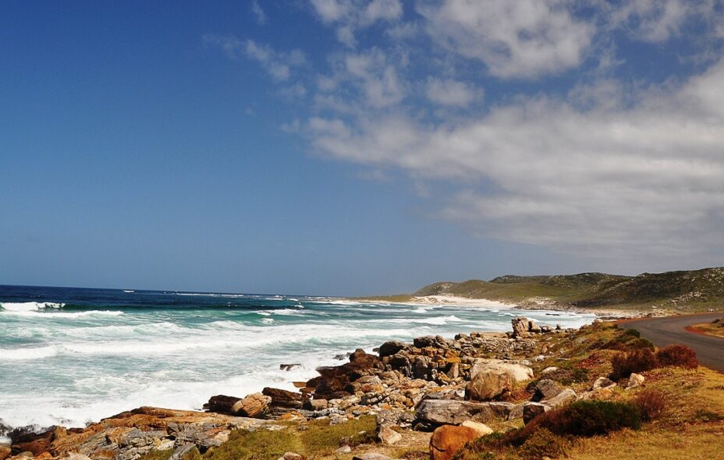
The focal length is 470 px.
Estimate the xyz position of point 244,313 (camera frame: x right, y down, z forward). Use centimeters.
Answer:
(-1872, 1344, 7473)

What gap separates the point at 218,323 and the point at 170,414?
39.2 meters

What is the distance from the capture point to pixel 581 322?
6910 cm

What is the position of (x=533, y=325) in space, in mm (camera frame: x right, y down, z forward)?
(17477, 9775, 47013)

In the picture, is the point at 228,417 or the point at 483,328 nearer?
the point at 228,417

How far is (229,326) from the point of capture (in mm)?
54070

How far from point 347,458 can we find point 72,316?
194 feet

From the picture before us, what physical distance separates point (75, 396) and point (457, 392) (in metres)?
17.7

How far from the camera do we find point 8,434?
1792 cm

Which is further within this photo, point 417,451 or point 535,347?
point 535,347

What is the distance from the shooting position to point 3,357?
2989cm

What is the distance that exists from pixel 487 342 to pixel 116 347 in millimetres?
29550

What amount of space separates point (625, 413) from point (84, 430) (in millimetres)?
18367

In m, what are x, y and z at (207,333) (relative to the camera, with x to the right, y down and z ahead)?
(-15.34, 10.41, 46.80)

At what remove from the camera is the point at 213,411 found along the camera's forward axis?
21195mm

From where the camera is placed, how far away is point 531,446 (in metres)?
9.60

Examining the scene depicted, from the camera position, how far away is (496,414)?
1392 centimetres

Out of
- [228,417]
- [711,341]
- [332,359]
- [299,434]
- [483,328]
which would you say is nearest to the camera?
[299,434]

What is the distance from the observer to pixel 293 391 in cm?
2572

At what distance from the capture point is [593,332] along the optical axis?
3445 centimetres

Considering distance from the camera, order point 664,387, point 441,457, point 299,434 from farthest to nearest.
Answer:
point 299,434 → point 664,387 → point 441,457

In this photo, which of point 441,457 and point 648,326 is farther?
point 648,326

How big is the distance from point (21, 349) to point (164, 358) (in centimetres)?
950
